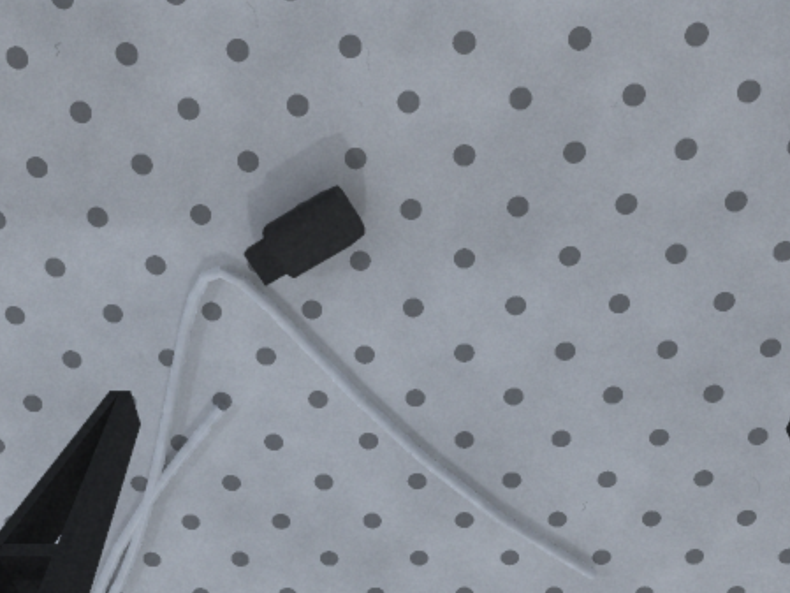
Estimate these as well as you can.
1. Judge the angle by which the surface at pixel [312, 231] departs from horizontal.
0 deg
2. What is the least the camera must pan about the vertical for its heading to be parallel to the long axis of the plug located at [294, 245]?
56 deg
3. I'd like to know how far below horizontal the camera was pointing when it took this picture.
68 deg
